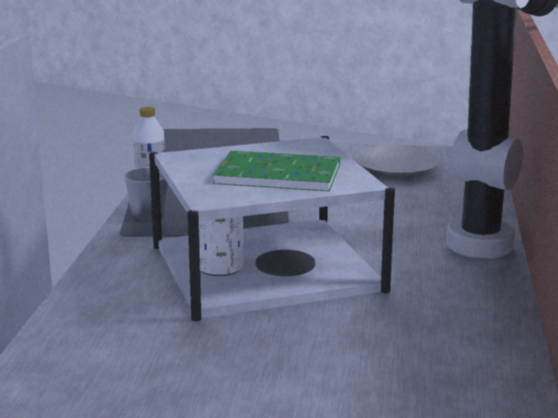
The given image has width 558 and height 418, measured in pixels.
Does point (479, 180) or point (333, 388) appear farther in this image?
point (479, 180)

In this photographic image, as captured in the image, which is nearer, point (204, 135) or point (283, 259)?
point (283, 259)

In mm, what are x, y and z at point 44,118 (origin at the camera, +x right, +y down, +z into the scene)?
(-1078, -414, 4582)

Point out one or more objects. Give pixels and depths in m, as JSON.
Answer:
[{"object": "cup", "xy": [142, 193], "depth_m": 1.766}, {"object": "coaster", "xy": [285, 262], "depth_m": 1.594}]

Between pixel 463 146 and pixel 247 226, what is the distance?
0.41 metres

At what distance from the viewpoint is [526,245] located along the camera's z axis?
5.478 ft

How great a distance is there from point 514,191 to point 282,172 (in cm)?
58.1

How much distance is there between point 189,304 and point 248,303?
0.298ft

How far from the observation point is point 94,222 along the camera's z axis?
340.7 centimetres

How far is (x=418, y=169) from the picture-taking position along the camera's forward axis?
6.778 feet

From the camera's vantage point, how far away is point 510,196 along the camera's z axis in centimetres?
193.0

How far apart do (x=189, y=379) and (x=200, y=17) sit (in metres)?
3.50

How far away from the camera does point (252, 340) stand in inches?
54.88

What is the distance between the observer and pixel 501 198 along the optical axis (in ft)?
5.42

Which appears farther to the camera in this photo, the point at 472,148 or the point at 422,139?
the point at 422,139

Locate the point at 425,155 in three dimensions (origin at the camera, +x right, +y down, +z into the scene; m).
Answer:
(0.312, -0.114, 2.119)

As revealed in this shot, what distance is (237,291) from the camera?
1506mm

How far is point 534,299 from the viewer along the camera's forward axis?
151.7 cm
